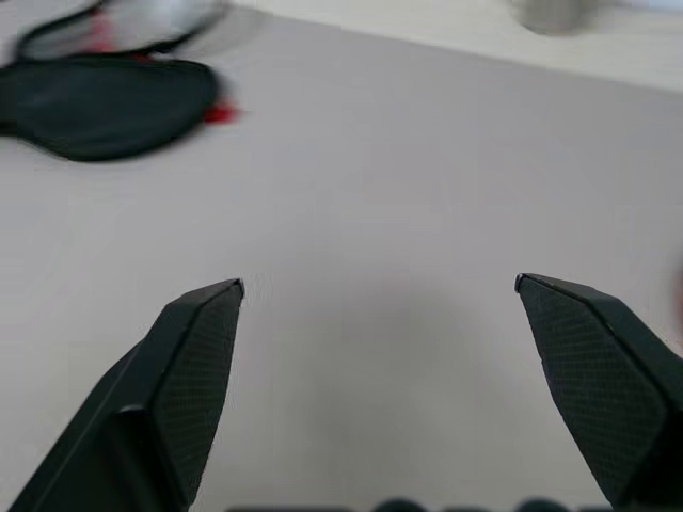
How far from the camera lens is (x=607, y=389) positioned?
6.9 centimetres

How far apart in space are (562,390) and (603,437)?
0.014m

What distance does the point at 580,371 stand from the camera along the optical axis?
78 mm

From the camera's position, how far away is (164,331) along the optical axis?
0.071 metres

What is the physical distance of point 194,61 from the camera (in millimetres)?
437

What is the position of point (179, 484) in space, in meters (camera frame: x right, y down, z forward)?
(-0.025, 0.036, 0.065)

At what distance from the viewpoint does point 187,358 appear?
6.8cm

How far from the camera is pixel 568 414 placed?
8.2 cm

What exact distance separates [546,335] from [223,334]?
7.0 cm

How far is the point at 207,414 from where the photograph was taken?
7.6 cm

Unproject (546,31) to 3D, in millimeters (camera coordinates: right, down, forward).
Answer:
(257, -278, 509)

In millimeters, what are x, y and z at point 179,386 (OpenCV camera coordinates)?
(-25, 20, 66)

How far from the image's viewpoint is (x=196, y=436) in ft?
0.233

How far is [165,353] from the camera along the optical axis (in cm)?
6.5
